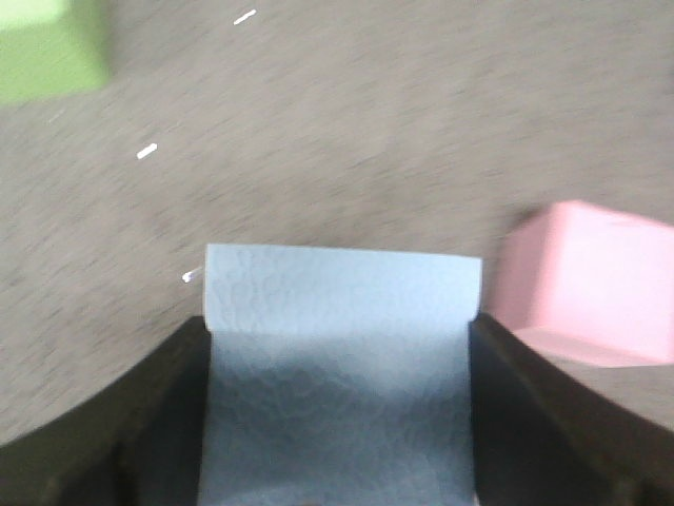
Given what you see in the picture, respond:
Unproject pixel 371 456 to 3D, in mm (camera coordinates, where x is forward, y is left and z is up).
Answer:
(104, -7, -46)

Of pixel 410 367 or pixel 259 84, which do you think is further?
pixel 259 84

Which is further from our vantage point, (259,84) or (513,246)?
(259,84)

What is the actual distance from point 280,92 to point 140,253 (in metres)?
0.129

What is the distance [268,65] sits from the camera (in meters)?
0.329

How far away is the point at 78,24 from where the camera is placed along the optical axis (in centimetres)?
28.0

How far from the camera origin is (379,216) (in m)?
0.302

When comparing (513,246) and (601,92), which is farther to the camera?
(601,92)

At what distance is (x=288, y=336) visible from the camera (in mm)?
107

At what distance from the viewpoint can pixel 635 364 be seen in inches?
9.34

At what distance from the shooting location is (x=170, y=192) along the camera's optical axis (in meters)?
0.302

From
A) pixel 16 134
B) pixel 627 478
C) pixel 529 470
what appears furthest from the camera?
pixel 16 134

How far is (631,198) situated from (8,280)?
0.356m

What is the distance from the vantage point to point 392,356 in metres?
0.108

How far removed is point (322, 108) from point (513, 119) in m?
0.119

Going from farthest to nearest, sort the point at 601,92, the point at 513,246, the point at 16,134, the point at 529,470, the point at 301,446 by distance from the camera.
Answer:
the point at 601,92 → the point at 16,134 → the point at 513,246 → the point at 301,446 → the point at 529,470

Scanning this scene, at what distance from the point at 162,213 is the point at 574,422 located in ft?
0.867

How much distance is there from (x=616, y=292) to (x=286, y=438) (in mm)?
185

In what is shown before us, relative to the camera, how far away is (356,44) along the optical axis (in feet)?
1.100

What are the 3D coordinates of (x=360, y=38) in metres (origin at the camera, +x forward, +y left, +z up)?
(0.337, -0.015, 0.124)

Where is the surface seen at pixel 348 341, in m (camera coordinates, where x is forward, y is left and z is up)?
(0.107, -0.002, -0.023)

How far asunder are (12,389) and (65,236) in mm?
83

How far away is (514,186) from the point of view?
1.012ft
